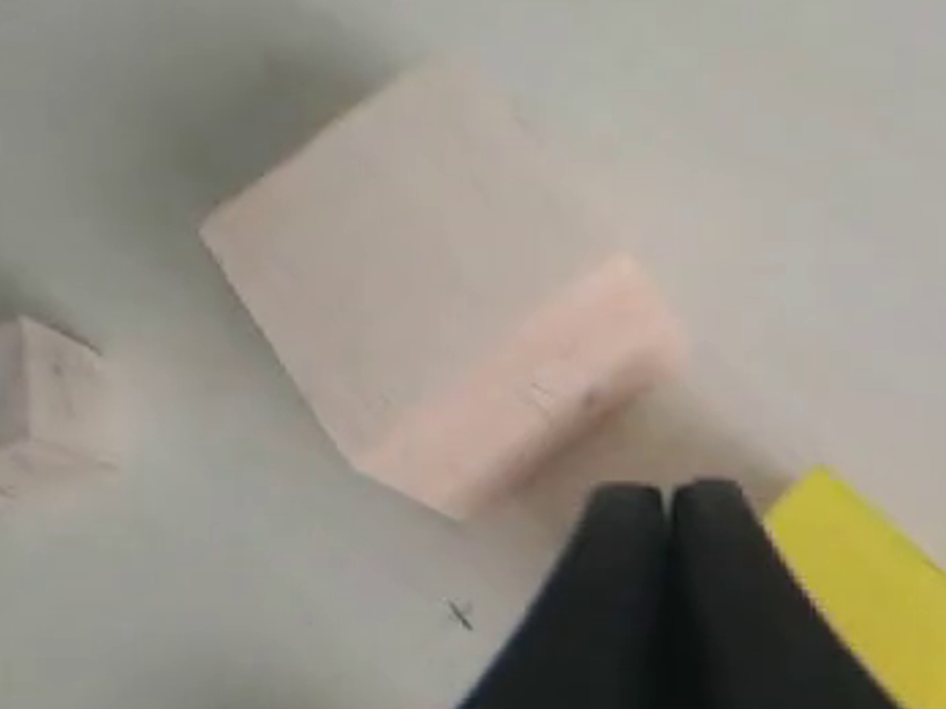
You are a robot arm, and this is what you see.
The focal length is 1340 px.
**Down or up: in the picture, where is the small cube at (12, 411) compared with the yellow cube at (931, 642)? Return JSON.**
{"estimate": "up"}

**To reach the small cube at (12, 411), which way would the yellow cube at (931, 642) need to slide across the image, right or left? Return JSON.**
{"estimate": "left"}

